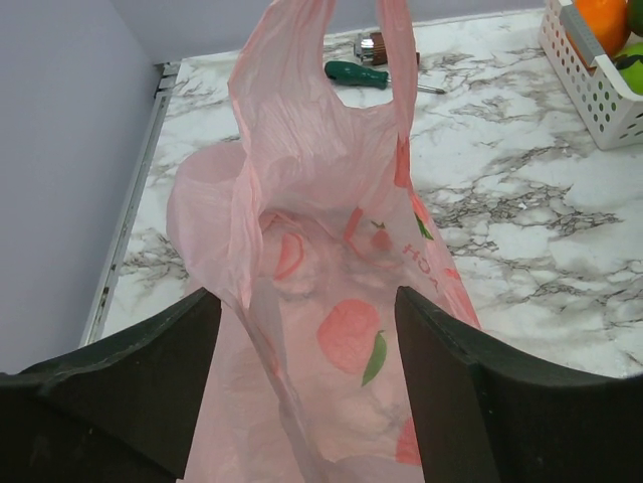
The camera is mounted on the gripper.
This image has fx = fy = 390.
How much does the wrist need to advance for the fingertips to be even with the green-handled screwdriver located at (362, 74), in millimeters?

421 millimeters.

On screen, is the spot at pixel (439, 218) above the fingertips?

Yes.

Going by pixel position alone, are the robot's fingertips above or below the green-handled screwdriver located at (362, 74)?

Below.

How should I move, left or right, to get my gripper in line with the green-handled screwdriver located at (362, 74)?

Right.

